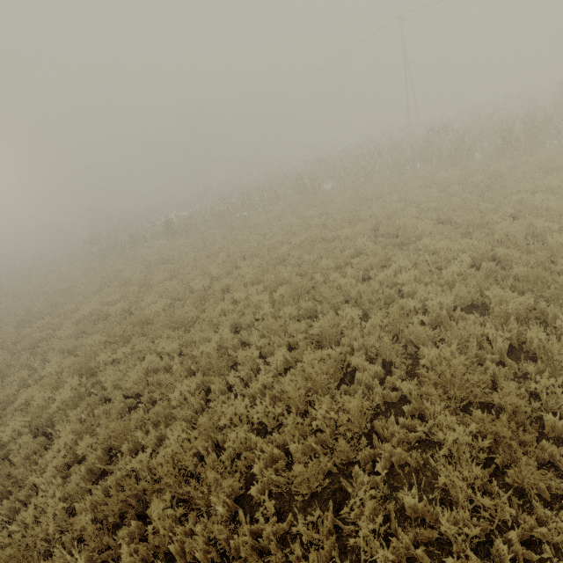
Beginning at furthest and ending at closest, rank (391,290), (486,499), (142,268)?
1. (142,268)
2. (391,290)
3. (486,499)

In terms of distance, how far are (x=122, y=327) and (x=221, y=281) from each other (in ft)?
12.0

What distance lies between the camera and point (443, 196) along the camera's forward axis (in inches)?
464

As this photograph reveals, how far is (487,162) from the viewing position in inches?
540

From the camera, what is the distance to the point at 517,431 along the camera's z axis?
11.9ft

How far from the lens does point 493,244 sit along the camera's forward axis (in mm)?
7477

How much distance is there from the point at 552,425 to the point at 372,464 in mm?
2347

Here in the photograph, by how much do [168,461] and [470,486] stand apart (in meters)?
4.46

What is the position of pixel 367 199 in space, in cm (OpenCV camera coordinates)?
(459, -441, 1508)

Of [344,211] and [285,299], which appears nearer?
[285,299]

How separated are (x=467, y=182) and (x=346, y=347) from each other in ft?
35.7

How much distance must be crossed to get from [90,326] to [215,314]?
544 cm

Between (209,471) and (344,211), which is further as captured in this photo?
(344,211)

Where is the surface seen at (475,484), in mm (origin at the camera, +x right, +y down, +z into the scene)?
(2245, 2347, 3258)

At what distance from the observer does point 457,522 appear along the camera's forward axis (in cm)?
305

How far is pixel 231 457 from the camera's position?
4680mm

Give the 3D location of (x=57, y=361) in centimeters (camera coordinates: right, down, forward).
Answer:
(-712, 256, 895)

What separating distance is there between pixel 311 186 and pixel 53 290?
1763 cm

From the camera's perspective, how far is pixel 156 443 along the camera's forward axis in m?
5.19

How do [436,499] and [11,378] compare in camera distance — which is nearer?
[436,499]

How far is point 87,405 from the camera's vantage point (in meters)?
6.93

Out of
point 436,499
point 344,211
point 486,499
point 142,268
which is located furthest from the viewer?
point 142,268

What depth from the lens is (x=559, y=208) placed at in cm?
759
